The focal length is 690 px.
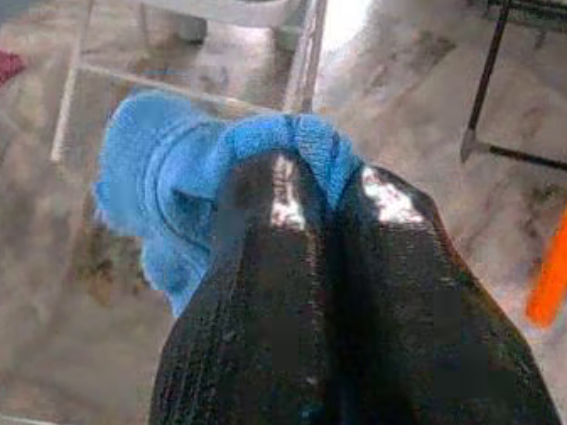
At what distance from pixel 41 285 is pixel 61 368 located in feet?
0.468

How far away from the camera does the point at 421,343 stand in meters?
0.064

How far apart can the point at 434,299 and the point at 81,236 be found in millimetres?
1079

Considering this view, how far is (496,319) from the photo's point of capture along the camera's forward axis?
0.068 m

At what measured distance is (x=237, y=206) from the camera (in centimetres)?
8.4

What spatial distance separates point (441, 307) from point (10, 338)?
978 mm

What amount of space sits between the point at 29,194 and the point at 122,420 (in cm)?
43.6

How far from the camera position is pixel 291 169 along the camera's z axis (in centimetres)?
9.0

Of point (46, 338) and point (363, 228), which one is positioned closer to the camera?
point (363, 228)

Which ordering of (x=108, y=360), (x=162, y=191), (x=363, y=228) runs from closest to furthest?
(x=363, y=228) < (x=162, y=191) < (x=108, y=360)

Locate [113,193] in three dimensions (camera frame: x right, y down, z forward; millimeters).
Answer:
(-28, -3, 115)

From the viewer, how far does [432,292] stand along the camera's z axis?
68 mm

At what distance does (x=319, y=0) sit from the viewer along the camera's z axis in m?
1.188

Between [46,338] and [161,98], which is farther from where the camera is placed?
[46,338]

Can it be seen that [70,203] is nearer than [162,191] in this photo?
No

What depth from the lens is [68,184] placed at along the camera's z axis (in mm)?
1164

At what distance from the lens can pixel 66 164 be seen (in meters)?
1.200

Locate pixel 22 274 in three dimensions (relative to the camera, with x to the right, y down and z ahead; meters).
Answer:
(-0.387, 0.091, 1.023)

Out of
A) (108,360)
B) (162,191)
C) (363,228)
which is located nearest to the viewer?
(363,228)

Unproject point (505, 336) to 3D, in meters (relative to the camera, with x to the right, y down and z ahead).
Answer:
(0.021, 0.012, 0.066)

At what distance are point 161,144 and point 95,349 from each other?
0.907 meters

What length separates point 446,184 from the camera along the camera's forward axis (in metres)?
1.303
